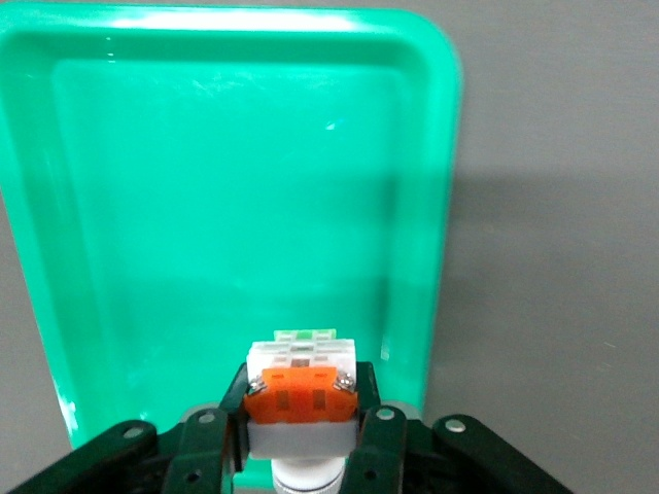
Operator: How far back from the lens is the spot at 451,266, in cm?
Robot: It's about 27.3 centimeters away.
Operator: Please tell me the depth of the spot at 339,309 as seen from the camera. (in cm)
Robot: Close to 28.6 centimeters.
Operator: What depth would a depth sensor at the camera report for the spot at 483,150, in cm?
Robot: Estimated at 24.6 centimeters.
Operator: How far is the spot at 6,220 from where the picture was taken, in cm?
Robot: I'd estimate 27.7 centimeters.
Operator: how much further back is the spot at 499,94 compared to the spot at 185,463
(in cm)
Robot: 14.4 centimeters behind.
Operator: Tell me the distance from the viewpoint to the spot at 464,225. (in cm)
Robot: About 26.3 centimeters.
Operator: Straight-line distance, the spot at 185,463 to the spot at 483,150, in cm?
Robot: It comes to 22.9 centimeters.
Operator: In the actual world, the spot at 499,94 is how far from the spot at 451,266, in cm?
Robot: Roughly 11.1 centimeters in a straight line.
